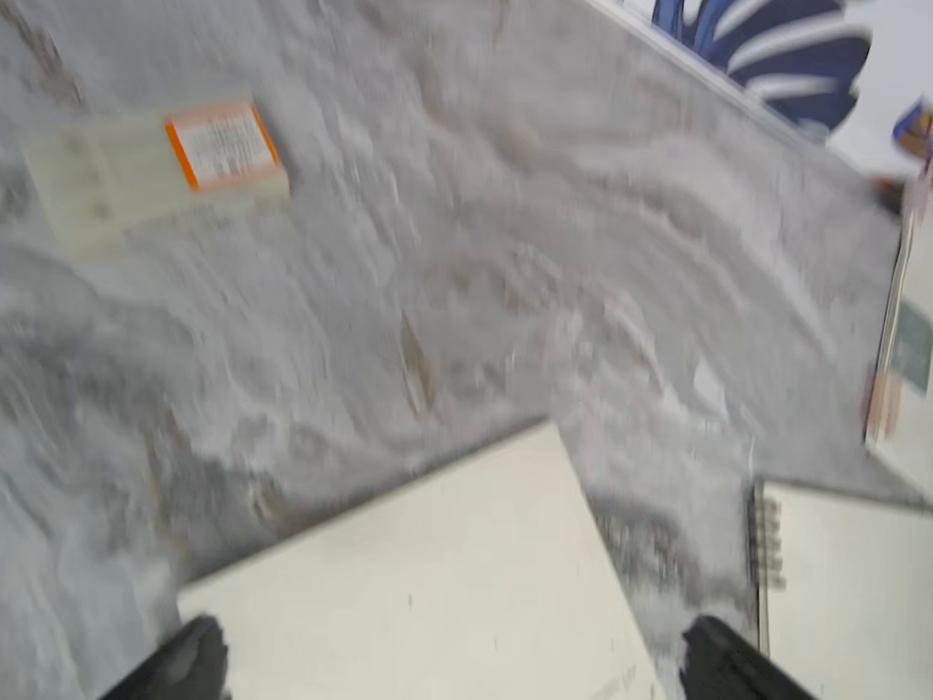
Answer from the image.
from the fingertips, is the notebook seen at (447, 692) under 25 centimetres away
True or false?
True.

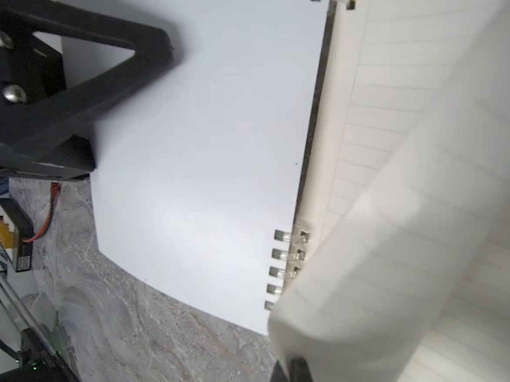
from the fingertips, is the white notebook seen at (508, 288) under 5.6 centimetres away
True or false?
False.

